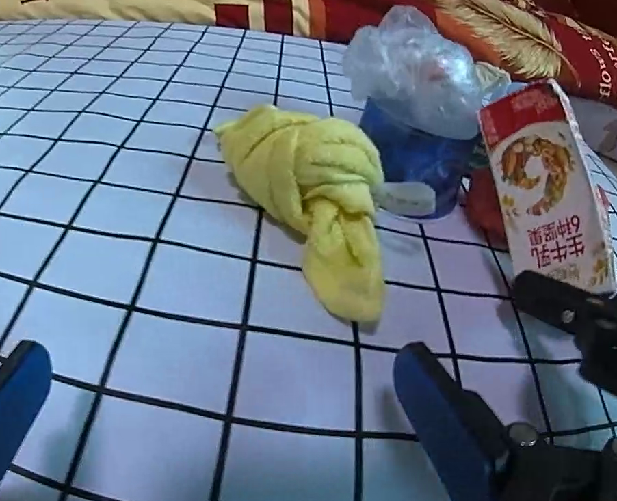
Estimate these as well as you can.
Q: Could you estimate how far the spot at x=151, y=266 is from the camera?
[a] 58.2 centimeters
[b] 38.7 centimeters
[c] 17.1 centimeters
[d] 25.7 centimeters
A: c
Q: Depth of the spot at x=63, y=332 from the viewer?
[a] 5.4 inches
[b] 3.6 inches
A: a
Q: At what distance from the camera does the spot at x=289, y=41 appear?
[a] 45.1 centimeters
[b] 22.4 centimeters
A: a
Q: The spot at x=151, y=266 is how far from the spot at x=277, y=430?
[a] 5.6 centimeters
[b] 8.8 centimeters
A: b
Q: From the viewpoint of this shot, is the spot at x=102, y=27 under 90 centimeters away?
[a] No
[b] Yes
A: b
